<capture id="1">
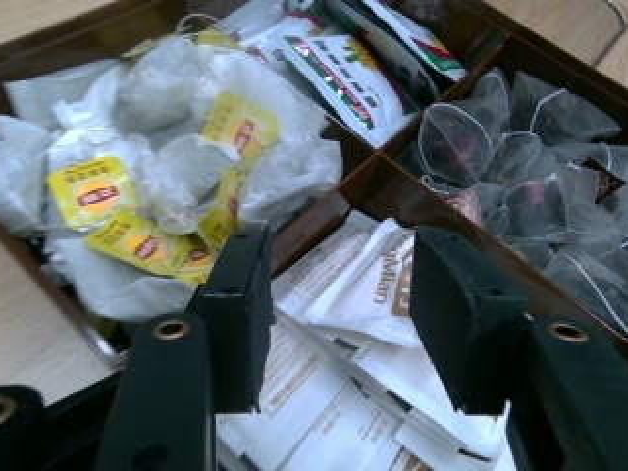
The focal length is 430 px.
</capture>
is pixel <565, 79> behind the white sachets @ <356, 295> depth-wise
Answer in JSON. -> {"value": true}
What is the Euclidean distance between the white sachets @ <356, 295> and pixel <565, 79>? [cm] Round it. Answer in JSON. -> {"value_cm": 17}
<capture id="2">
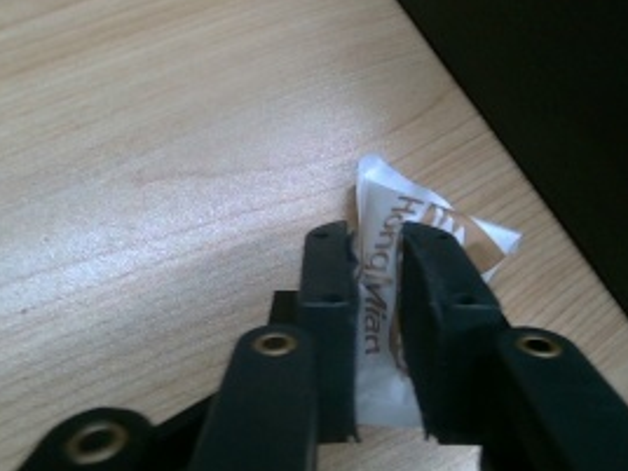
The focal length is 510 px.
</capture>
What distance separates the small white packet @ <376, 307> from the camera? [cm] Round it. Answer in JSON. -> {"value_cm": 10}
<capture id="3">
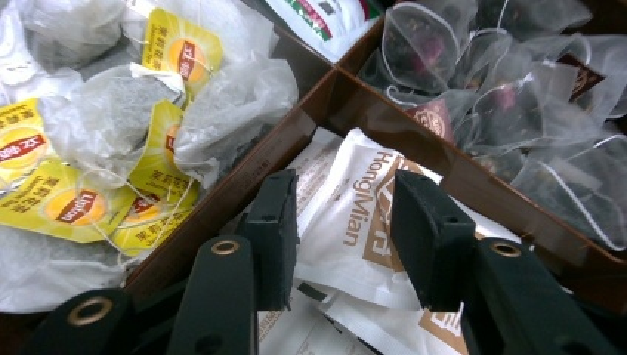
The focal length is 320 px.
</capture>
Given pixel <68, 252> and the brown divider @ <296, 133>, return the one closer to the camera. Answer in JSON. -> {"value": "pixel <68, 252>"}
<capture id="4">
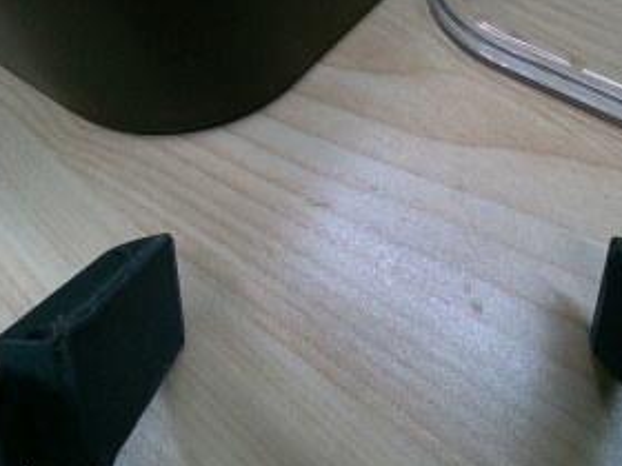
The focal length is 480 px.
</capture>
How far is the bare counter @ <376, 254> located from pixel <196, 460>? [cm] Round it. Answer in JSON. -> {"value_cm": 6}
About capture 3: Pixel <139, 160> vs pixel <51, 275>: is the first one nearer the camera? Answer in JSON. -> {"value": false}
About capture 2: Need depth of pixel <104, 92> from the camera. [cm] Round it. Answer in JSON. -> {"value_cm": 13}
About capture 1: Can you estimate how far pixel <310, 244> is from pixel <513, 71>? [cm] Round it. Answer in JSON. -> {"value_cm": 16}
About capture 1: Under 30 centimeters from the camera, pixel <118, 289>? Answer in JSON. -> {"value": true}
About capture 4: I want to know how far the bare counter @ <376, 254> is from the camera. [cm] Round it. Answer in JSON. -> {"value_cm": 11}
